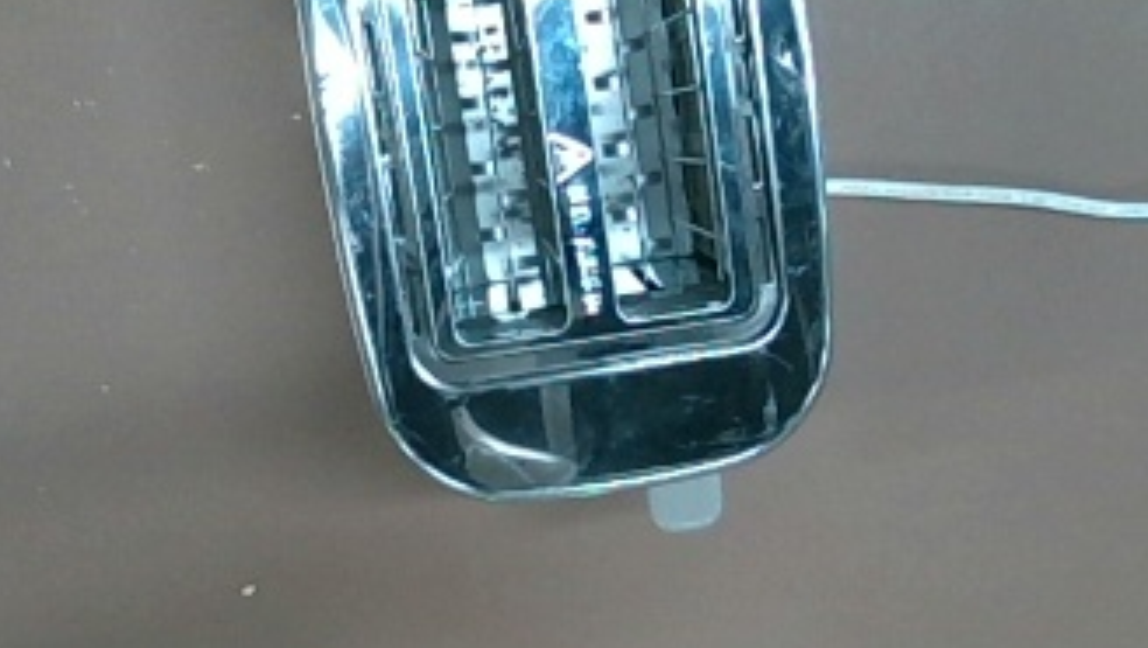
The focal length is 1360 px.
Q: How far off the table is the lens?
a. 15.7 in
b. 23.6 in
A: b
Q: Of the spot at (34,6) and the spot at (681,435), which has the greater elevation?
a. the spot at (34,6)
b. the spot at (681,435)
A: b
